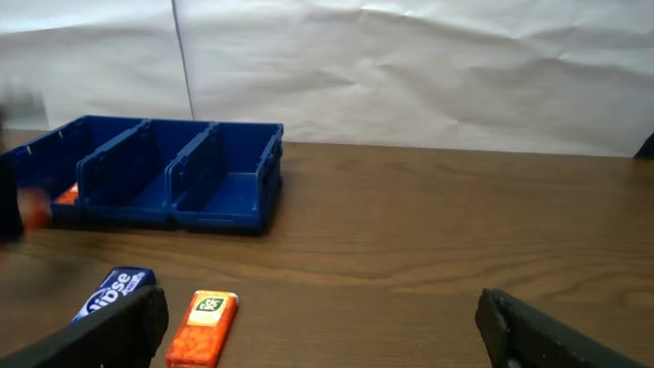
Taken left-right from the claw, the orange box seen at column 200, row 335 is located 0.097 m to the left.
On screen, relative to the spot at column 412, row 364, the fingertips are higher.
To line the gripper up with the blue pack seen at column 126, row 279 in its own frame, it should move 0.175 m to the left and 0.132 m down.
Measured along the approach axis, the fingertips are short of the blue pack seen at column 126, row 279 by 0.138 m.
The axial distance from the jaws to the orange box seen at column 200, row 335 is 0.095 m.
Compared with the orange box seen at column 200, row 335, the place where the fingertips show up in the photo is higher.
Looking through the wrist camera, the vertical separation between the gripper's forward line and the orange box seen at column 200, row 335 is 0.146 m down.
